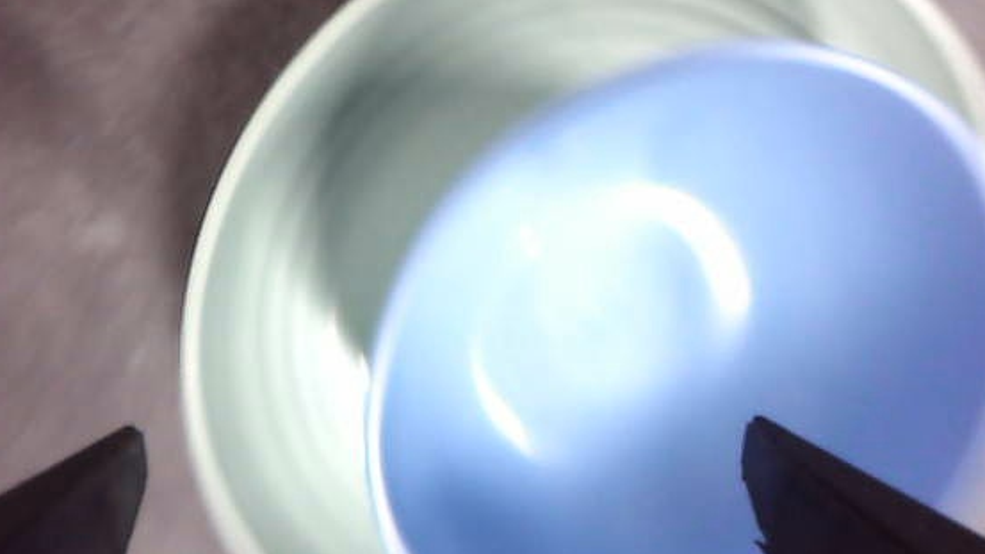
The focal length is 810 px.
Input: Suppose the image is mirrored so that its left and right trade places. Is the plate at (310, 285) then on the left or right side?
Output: Right
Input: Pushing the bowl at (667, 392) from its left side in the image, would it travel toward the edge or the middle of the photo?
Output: The edge
